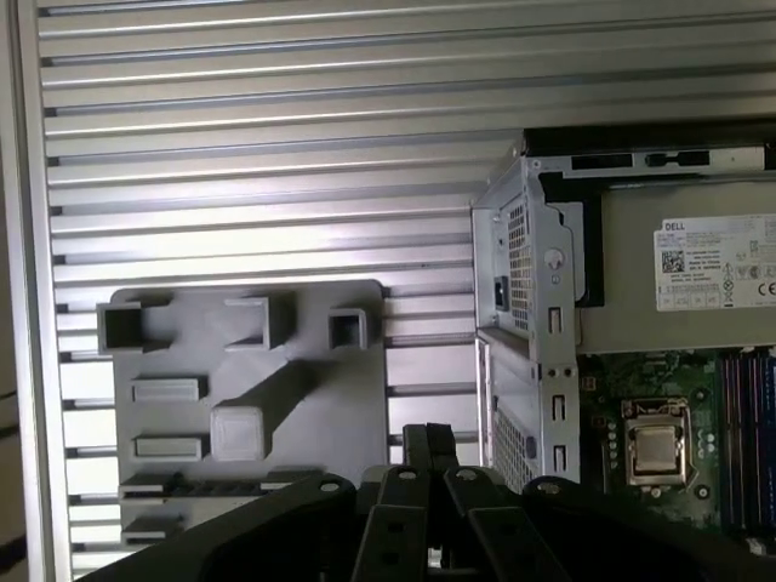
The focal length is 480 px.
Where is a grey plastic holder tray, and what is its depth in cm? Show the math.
Location: (200, 360)
Endpoints: (117, 417), (386, 405)
Size in the image = sqrt((386 - 117)^2 + (417 - 405)^2) = 269 px
Physical size: about 21.5 cm
Distance = focal length * physical size / size in the image = 480 * 21.5 / 269 = 38.4 cm
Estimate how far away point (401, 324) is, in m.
0.378
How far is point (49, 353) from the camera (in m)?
0.389
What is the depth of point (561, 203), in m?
0.206
